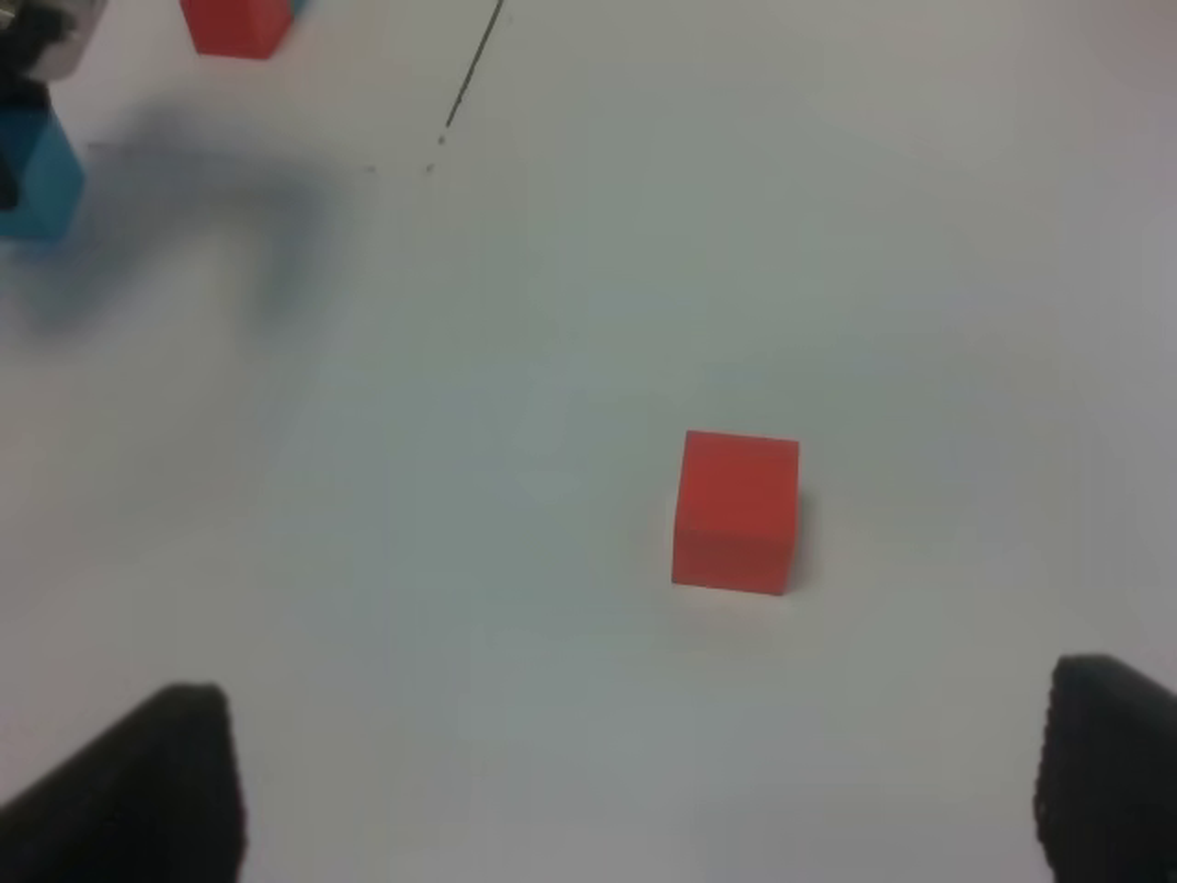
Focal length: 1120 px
Q1. What's the actual width across the red cube at (736, 512), in cm? Tell me briefly.
A1. 4.1cm or so.

Q2. What's the camera depth reading for the red cube at (736, 512), in cm? Answer in a sentence.
A2. I'd estimate 37.3cm.

